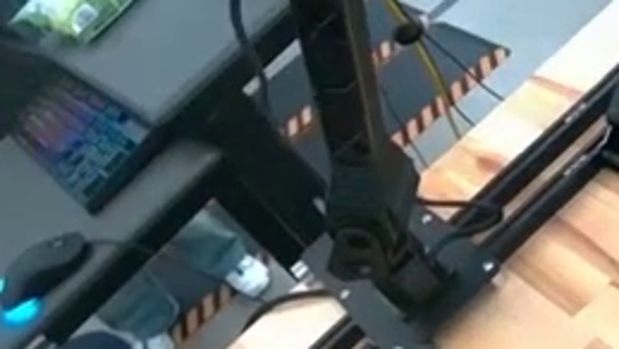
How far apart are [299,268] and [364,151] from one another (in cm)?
30.6

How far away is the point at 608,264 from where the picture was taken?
61.8cm

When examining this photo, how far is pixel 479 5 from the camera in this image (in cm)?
297.5

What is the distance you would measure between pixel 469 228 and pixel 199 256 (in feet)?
6.281

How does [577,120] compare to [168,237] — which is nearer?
[577,120]

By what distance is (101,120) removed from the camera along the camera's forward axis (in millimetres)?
1211

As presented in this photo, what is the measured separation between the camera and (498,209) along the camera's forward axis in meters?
0.721

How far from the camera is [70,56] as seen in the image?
1353 mm

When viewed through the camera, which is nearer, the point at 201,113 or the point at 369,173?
the point at 369,173

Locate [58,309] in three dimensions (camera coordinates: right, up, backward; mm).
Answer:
(-284, -160, -977)

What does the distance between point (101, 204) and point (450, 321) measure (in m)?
0.563

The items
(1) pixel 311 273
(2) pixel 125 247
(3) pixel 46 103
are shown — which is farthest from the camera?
(3) pixel 46 103

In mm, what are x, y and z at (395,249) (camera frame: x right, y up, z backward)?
(71, -61, -632)

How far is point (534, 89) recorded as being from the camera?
845mm

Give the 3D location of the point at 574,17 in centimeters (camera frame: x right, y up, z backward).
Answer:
(89.5, 53.6, -256.6)

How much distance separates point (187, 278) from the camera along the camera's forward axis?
254.8 cm

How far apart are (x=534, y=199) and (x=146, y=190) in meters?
0.537

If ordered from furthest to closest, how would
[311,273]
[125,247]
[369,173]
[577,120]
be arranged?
[125,247] → [311,273] → [577,120] → [369,173]

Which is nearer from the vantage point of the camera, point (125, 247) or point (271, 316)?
point (271, 316)

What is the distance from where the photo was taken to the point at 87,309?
1.009 m

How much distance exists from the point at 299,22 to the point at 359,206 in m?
0.150

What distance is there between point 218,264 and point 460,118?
2.939 ft

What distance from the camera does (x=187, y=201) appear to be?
3.352 ft
